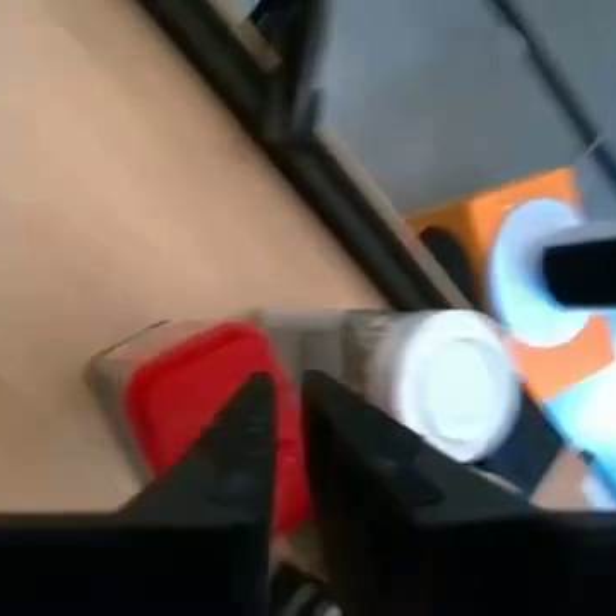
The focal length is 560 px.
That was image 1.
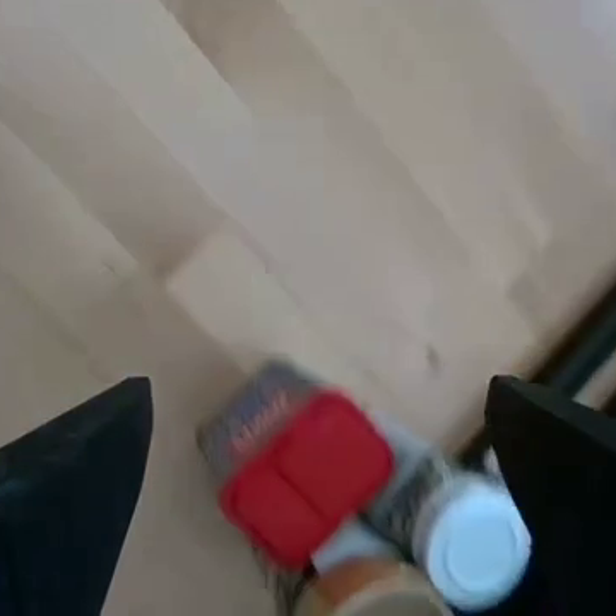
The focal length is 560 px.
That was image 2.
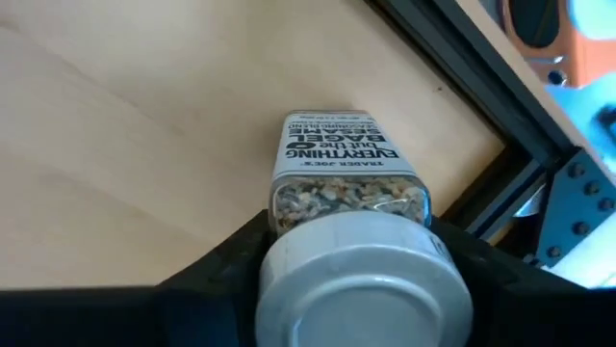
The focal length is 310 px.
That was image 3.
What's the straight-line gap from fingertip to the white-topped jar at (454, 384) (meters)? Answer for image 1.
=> 0.075 m
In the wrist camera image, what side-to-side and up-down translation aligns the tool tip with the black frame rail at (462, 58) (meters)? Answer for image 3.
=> right: 0.060 m; up: 0.055 m
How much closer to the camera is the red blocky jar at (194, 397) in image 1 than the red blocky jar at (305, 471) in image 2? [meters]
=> 0.056 m
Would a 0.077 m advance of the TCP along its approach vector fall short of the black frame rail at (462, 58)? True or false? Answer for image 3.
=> false
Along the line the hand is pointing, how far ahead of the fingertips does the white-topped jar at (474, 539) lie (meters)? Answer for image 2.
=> 0.076 m
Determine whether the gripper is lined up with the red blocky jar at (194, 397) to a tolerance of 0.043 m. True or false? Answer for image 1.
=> true
